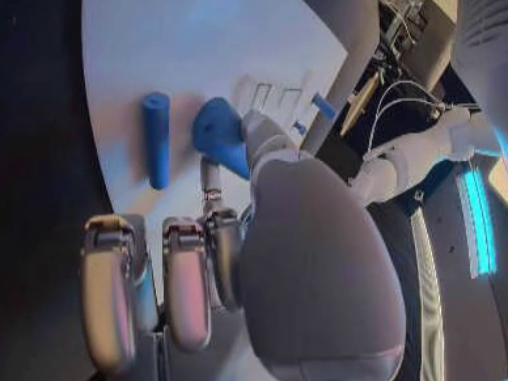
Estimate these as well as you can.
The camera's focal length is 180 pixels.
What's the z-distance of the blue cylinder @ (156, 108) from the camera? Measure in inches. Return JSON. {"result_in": 2.9}
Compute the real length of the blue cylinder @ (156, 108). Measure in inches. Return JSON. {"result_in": 1.9}
